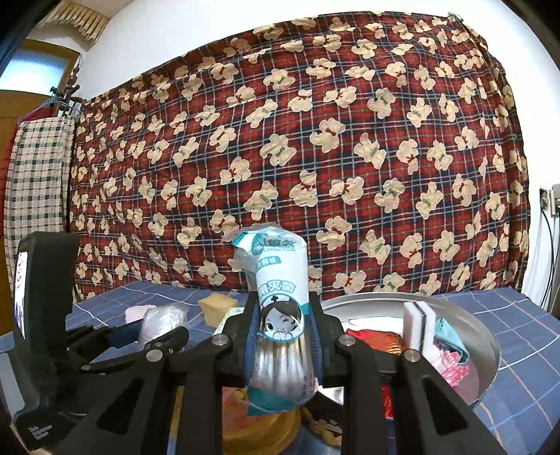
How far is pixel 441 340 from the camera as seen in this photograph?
18.2 cm

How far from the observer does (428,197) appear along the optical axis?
413 mm

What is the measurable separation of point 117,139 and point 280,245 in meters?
0.79

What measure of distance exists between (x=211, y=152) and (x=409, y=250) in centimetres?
51.3

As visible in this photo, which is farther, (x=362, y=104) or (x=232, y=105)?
(x=232, y=105)

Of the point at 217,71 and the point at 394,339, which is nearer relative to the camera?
the point at 394,339

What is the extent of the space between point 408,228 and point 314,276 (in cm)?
24.4

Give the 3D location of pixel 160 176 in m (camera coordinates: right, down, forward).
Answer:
(-0.328, -0.145, 0.525)

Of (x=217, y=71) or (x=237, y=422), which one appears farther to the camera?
(x=217, y=71)

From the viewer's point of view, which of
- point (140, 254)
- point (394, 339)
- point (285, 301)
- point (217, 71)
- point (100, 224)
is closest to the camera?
point (285, 301)

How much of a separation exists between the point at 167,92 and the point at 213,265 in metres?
0.53

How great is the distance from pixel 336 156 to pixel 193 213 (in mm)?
356

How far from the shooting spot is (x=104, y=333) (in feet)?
0.42

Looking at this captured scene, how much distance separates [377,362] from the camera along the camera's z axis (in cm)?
6.4

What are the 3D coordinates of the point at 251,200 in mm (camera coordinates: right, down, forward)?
(-63, -60, 474)

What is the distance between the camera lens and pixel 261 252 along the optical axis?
0.375 ft

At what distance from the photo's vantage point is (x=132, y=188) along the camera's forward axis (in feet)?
1.82

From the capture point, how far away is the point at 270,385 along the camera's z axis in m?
0.08

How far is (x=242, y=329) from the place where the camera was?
84mm

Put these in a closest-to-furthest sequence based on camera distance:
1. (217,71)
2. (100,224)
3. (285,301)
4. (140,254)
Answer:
(285,301), (217,71), (140,254), (100,224)

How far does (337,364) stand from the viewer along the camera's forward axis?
0.07 metres

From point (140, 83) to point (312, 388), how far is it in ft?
3.00

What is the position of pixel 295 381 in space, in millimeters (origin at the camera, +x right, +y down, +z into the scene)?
(7, 72, 84)
